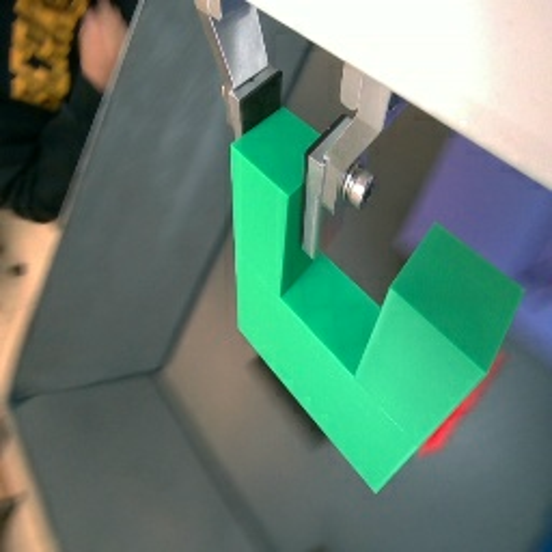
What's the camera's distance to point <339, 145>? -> Point <339, 145> is at a depth of 0.109m.
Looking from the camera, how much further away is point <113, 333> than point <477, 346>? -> Compared with point <477, 346>, point <113, 333> is farther from the lens by 0.449m.
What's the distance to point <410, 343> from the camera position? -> The camera's distance to point <410, 343> comes out to 0.104m.
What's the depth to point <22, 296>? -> In camera coordinates, point <22, 296> has a depth of 1.113m.
